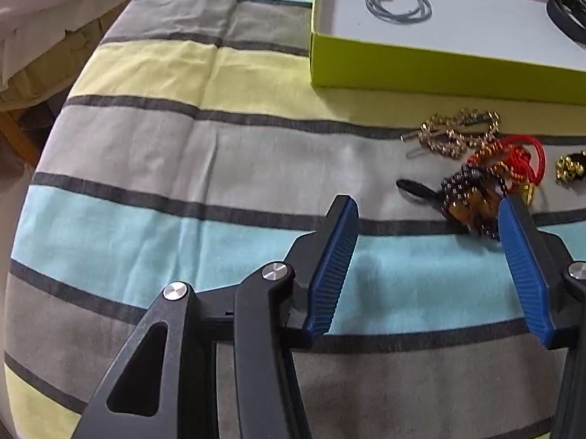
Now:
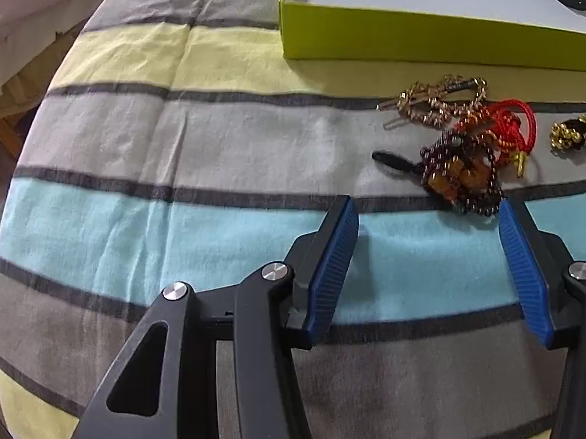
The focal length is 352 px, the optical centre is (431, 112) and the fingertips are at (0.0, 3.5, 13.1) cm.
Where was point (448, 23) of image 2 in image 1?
[466, 60]
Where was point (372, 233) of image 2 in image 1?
[396, 253]
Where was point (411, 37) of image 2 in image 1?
[431, 71]
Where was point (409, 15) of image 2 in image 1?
[430, 52]
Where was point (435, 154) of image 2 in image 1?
[456, 185]
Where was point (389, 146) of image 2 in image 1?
[412, 174]
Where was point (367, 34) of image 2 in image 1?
[393, 68]
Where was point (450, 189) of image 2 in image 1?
[468, 216]
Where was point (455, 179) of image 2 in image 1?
[473, 207]
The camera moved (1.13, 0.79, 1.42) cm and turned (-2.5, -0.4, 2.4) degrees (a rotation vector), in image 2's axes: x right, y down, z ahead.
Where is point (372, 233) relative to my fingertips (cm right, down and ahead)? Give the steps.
Same point in image 1: (396, 253)
Lens distortion: small
Without the rotation = (396, 253) rotated by (2.5, 0.4, -2.4) degrees = (405, 237)
Shift in x = 405 − 372 = 33 px
Pixels from centre = 405 − 431 = -26 px
Depth = (focal length × move right − pixels from centre × move ahead) ÷ shift = (352 × 1.13 − (-26) × 1.42) ÷ 33 = (397.76 − (-36.92)) ÷ 33 = 434.68 ÷ 33 = 13.2 cm
Right of the camera ≈ -2.3 cm
Down from the camera ≈ 4.8 cm
Offset = (right, down, depth) − fingertips = (-2.3, 4.8, 13.2) − (0.0, 3.5, 13.1) = (-2.3, 1.3, 0.1) cm
Would the fingertips close on that exact spot? maybe
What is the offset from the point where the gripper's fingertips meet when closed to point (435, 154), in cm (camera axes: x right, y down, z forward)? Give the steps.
Same point in image 1: (456, 185)
Lens distortion: small
Without the rotation = (456, 185) rotated by (2.5, 0.4, -2.4) degrees = (461, 168)
Shift in x = 461 − 435 = 26 px
Pixels from centre = 461 − 431 = 30 px
Depth = (focal length × move right − pixels from centre × move ahead) ÷ shift = (352 × 1.13 − 30 × 1.42) ÷ 26 = (397.76 − 42.6) ÷ 26 = 355.16 ÷ 26 = 13.7 cm
Right of the camera = (x − centre x) × depth ÷ focal length = (435 − 431) × 13.7 ÷ 352 = 0.2 cm
Down from the camera = (y − centre y) × depth ÷ focal length = (154 − 112) × 13.7 ÷ 352 = 1.6 cm
Offset = (right, down, depth) − fingertips = (0.2, 1.6, 13.7) − (0.0, 3.5, 13.1) = (0.2, -1.9, 0.6) cm
Would the fingertips close on that exact spot? maybe
